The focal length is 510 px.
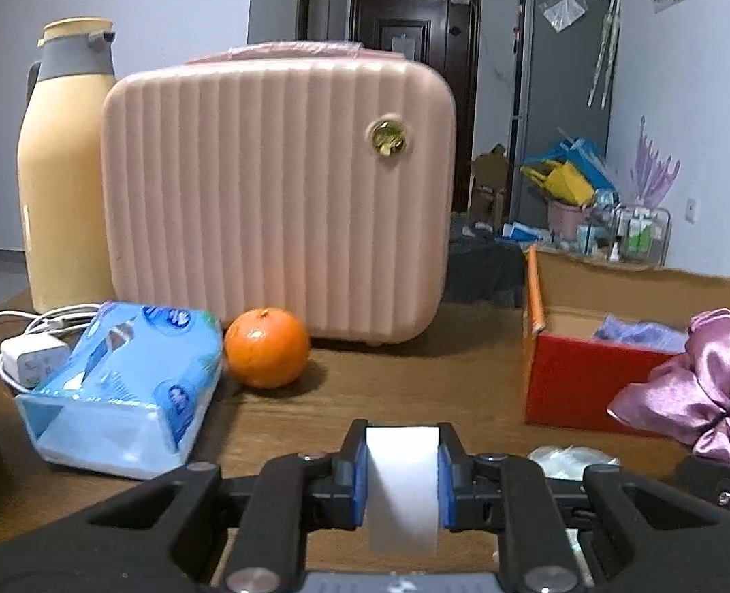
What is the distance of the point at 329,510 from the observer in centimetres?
9.8

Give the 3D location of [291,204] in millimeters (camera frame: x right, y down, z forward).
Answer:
(-58, -72, 392)

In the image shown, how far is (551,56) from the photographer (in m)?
2.565

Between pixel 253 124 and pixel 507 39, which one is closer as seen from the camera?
pixel 253 124

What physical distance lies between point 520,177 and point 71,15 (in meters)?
2.950

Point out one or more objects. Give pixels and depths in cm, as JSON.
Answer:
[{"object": "yellow flask", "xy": [63, 181], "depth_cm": 43.2}, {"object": "pink ribbed case", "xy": [278, 195], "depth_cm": 39.1}, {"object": "blue tissue pack", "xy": [124, 392], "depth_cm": 25.7}, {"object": "white charger", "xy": [33, 358], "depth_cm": 33.5}]

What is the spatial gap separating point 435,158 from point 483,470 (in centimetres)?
30.1

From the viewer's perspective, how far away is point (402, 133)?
362 mm

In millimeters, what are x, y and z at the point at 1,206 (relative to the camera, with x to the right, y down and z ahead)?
(-2636, -655, 2946)

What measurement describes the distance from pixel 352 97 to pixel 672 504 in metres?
0.344

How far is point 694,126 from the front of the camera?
5.123ft

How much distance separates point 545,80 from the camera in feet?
8.603

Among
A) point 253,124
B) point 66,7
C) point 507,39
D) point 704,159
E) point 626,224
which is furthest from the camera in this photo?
point 507,39

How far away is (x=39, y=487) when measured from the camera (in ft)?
0.822

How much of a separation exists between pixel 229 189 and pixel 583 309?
0.380 metres

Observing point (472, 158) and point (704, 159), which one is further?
point (472, 158)

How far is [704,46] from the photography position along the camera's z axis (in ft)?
4.625

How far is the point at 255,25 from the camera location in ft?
7.995
